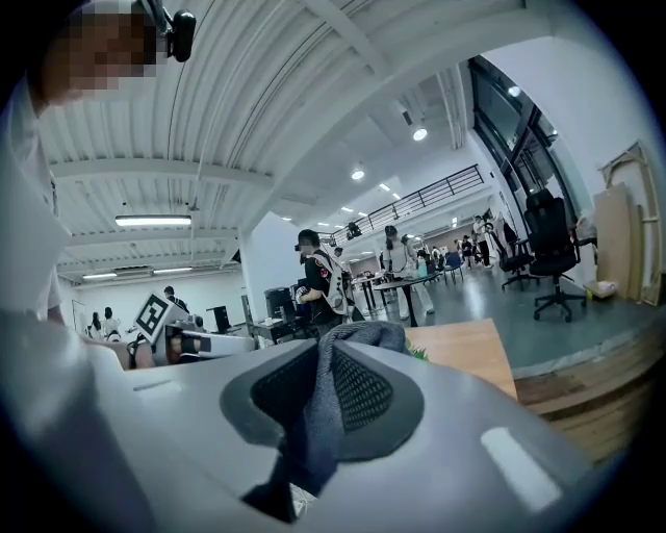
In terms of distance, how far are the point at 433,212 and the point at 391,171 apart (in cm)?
264.1

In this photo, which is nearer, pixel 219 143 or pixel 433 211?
pixel 219 143

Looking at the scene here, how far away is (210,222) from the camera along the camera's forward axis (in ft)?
8.976

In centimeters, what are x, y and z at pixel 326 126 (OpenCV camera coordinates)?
(-4.8, -140.6, 132.4)

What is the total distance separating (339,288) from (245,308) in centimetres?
347.0

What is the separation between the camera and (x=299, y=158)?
165.6 centimetres

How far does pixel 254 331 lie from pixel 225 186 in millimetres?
2215

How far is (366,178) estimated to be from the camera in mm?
6987

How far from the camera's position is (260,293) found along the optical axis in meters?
3.178

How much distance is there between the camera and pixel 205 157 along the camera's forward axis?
4.432ft

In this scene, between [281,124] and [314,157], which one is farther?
[314,157]

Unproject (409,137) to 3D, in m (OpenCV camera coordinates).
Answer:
(3.098, -4.887, 4.819)

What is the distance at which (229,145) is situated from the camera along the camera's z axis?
134.3 cm

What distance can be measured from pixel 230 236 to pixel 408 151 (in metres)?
7.529

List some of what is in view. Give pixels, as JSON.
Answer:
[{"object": "cloth", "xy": [335, 401]}]

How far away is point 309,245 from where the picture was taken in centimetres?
154.0

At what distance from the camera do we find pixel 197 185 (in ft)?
4.721

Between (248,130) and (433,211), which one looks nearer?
(248,130)
